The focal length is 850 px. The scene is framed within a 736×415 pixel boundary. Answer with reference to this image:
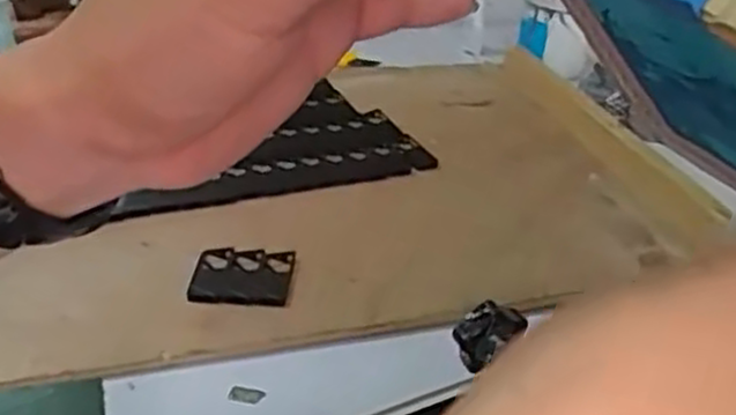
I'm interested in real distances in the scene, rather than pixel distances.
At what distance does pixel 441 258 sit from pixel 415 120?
22.2 cm

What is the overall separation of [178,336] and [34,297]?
0.308 feet

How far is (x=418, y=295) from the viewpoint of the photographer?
532 mm

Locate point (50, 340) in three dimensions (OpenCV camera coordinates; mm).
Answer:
(-176, 74, 479)

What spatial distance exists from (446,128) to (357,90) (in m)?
0.104

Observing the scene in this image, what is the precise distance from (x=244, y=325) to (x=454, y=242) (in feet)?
0.540

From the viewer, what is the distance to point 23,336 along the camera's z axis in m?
0.482

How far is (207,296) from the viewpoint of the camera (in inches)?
20.58

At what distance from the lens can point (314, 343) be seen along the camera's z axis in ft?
1.642

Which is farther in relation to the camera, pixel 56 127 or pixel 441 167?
pixel 441 167

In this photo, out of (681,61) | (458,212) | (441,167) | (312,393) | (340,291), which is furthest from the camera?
(441,167)

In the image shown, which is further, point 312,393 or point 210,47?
point 312,393

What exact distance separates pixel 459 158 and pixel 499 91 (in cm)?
14.2

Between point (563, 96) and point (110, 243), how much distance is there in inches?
17.41

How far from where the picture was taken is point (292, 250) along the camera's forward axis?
0.565 meters

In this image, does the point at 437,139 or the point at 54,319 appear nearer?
the point at 54,319

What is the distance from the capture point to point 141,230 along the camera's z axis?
0.575 m

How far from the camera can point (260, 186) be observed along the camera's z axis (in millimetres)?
643

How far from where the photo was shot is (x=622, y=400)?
138 mm

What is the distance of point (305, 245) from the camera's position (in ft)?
1.885

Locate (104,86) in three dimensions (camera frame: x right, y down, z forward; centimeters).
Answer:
(-6.8, -3.2, 22.4)

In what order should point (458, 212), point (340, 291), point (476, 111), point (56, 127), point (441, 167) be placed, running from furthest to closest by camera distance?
1. point (476, 111)
2. point (441, 167)
3. point (458, 212)
4. point (340, 291)
5. point (56, 127)

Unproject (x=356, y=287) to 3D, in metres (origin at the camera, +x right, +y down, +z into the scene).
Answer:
(-0.007, 0.051, 0.543)
